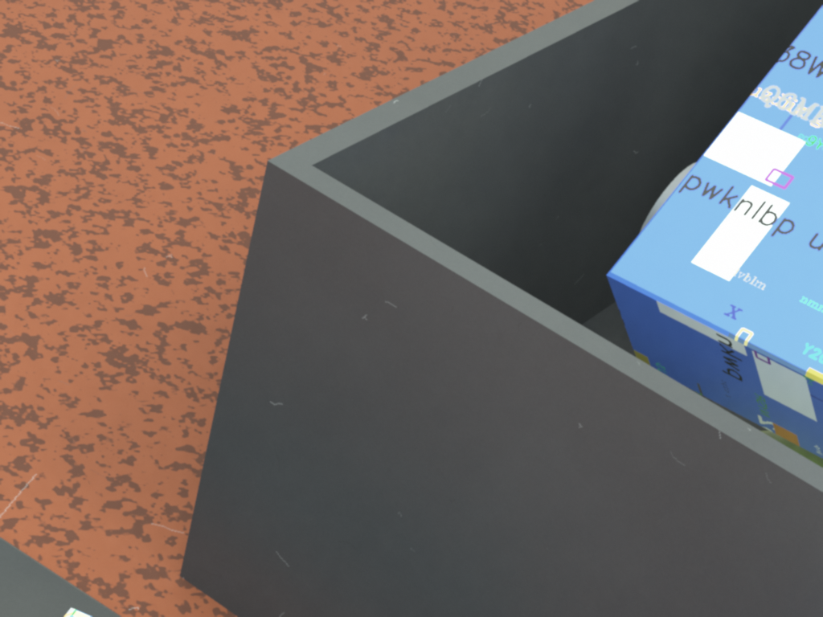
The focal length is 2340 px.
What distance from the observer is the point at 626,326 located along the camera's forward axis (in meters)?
0.54

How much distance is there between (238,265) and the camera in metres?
0.68

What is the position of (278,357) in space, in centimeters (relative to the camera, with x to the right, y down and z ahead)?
(-3.0, 1.1, 51.8)

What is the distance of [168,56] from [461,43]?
4.37 inches

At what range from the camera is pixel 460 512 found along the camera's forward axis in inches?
19.77

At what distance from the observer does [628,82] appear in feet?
2.04

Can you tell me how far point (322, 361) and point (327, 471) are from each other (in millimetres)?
27

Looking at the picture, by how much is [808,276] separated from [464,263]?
8.0 cm

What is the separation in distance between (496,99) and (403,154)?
3.7 cm

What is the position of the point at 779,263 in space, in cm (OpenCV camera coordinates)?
(8.1, -1.0, 51.3)

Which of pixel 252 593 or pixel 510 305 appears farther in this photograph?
pixel 252 593

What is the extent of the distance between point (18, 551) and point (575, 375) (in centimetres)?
15.4

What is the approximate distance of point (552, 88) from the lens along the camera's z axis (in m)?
0.58

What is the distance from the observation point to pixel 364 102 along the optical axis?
2.534ft

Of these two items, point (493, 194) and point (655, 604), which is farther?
point (493, 194)

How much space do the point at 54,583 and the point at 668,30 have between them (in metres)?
0.22

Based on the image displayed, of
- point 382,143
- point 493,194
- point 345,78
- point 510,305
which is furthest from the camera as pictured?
point 345,78

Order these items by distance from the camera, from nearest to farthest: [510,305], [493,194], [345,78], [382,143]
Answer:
[510,305], [382,143], [493,194], [345,78]

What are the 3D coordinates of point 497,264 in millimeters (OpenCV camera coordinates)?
(23, -11, 612)

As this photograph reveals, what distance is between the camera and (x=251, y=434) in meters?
0.53

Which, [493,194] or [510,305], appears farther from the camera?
[493,194]

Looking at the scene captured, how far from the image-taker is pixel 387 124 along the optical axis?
0.52m

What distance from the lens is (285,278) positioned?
1.666 feet
